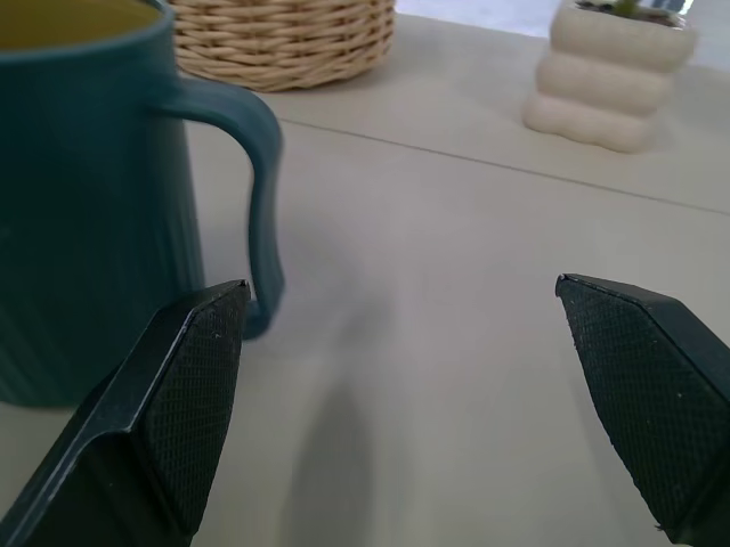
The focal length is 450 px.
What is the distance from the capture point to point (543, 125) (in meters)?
0.318

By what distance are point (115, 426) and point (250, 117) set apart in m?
0.071

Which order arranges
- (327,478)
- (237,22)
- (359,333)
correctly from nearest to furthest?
(327,478) < (359,333) < (237,22)

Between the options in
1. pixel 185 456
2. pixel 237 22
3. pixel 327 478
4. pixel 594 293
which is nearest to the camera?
pixel 185 456

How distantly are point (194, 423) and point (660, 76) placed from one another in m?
0.336

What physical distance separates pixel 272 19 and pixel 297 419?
25.7 cm

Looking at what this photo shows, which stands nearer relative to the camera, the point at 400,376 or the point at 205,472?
the point at 205,472

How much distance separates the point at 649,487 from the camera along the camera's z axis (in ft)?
0.230

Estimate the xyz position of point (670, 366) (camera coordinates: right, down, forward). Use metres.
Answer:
(0.046, 0.014, 0.066)

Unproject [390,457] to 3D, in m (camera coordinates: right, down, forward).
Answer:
(0.009, 0.053, 0.128)

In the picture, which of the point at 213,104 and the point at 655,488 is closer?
the point at 655,488

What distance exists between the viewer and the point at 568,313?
0.324ft

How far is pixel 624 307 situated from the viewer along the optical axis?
78mm

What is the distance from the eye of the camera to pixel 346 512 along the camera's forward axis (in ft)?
0.380

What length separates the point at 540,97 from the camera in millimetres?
313

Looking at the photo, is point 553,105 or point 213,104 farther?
point 553,105

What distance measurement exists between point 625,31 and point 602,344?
0.897 feet

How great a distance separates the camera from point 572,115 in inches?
12.16

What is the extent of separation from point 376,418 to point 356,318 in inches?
1.63

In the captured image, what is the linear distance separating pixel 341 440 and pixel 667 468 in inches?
3.33

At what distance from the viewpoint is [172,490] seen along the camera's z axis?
6.2cm

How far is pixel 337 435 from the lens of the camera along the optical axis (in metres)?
0.131

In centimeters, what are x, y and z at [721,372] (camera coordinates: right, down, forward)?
(5.0, 1.4, 6.1)
